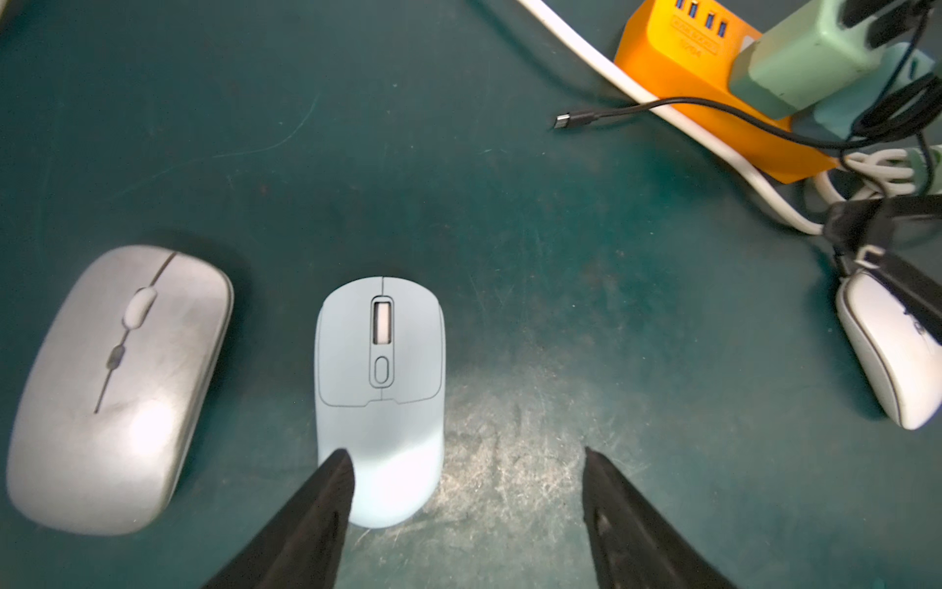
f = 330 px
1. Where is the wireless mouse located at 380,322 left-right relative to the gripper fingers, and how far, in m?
0.038 meters to the left
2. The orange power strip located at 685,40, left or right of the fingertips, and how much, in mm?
127 millimeters to the right
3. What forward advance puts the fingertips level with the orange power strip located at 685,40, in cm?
approx. 16.7 centimeters
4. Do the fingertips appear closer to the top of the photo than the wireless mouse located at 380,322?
no
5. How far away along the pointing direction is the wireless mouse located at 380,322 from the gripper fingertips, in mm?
approx. 62 millimeters
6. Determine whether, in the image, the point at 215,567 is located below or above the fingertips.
below
